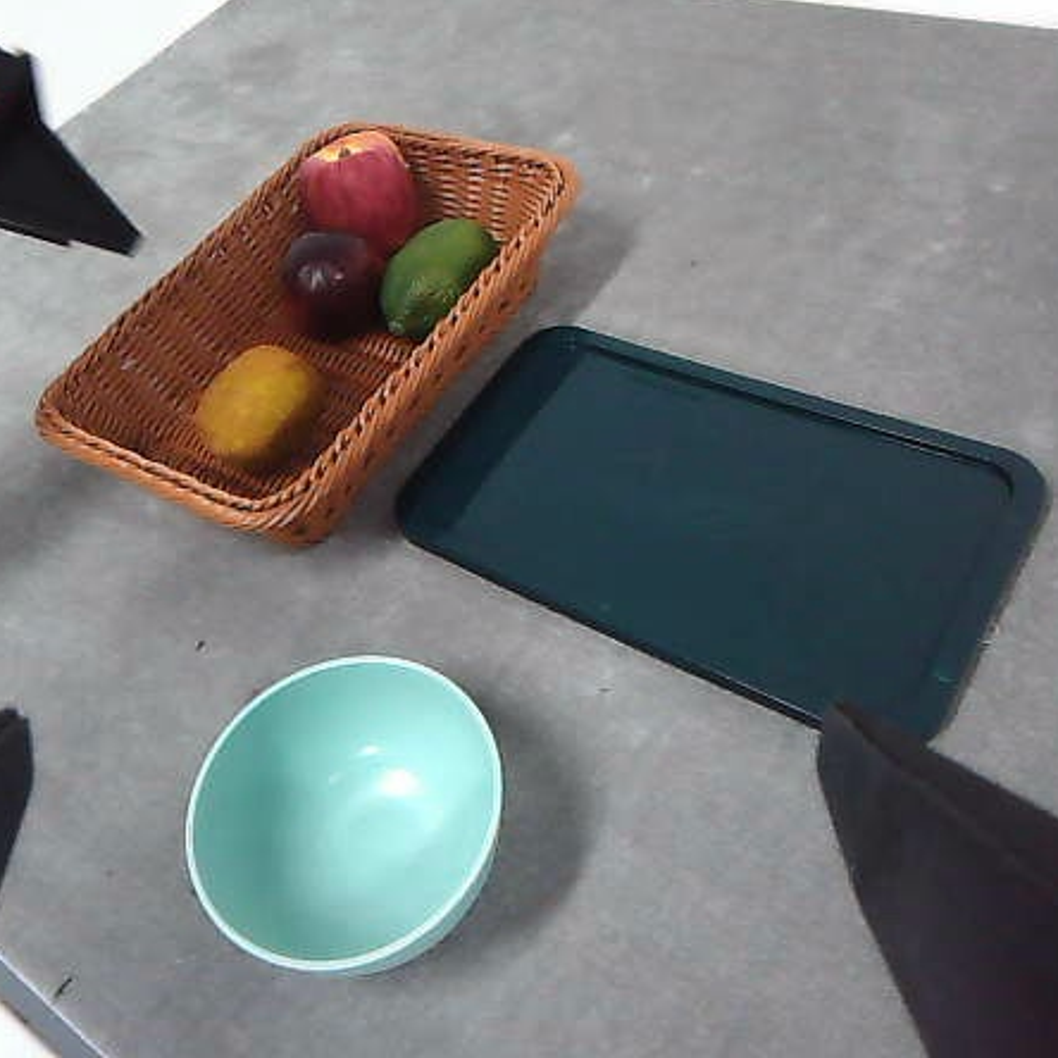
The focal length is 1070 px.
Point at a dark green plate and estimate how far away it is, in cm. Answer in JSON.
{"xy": [716, 511], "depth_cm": 49.9}
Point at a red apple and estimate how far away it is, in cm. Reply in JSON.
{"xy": [361, 187], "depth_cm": 61.8}
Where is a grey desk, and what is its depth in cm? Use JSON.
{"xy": [785, 151], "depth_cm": 66.3}
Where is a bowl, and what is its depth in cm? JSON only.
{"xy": [344, 816], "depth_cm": 43.9}
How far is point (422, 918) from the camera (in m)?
0.40
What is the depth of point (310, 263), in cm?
59.0
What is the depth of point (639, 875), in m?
0.41
